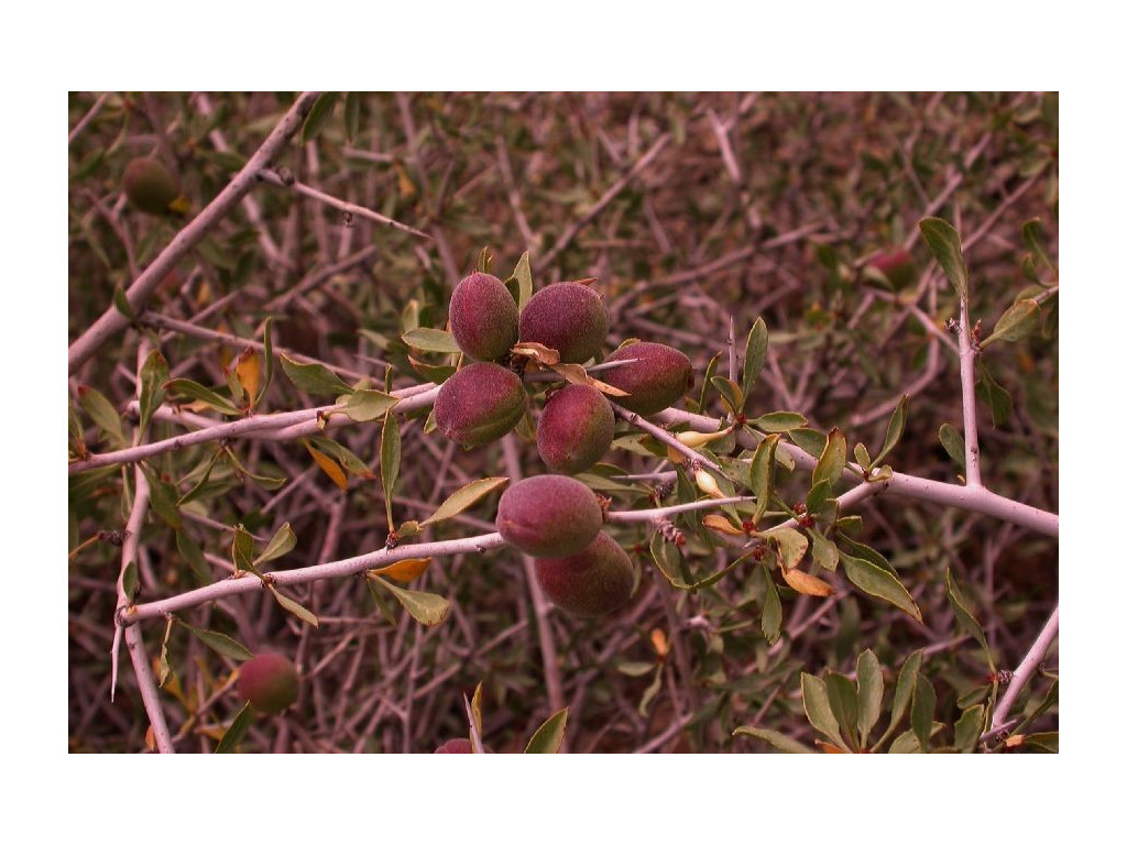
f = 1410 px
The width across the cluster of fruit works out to 1.3 inches.
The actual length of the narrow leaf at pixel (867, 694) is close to 0.6 inches.
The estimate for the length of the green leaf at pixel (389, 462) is 0.7 inches.
